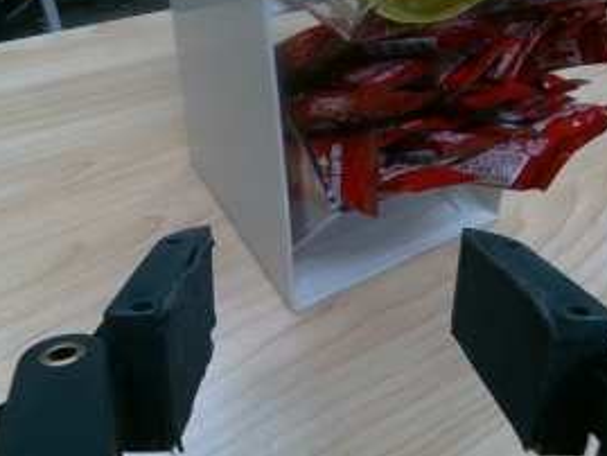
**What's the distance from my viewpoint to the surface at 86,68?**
360 mm

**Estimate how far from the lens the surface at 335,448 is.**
190 mm

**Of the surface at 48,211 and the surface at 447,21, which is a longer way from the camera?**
The surface at 48,211

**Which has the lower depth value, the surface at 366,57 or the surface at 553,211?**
The surface at 366,57

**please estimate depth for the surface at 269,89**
171 mm

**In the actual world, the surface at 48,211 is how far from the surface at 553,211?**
289 mm

